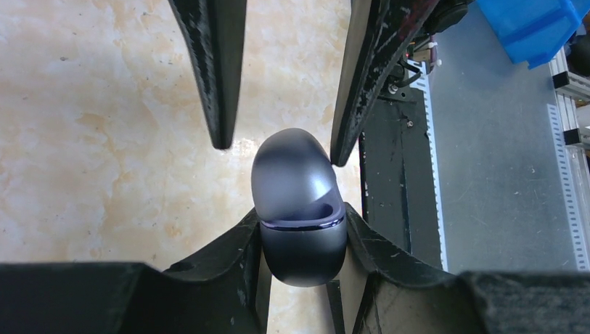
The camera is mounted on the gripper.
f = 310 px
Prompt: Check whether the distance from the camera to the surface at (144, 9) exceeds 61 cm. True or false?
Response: False.

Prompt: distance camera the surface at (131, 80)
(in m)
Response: 0.287 m.

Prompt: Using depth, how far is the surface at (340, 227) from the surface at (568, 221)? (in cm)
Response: 68.9 cm.

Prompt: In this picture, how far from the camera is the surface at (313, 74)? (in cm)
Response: 37.9 cm.

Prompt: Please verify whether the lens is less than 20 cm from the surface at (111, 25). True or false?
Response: False.

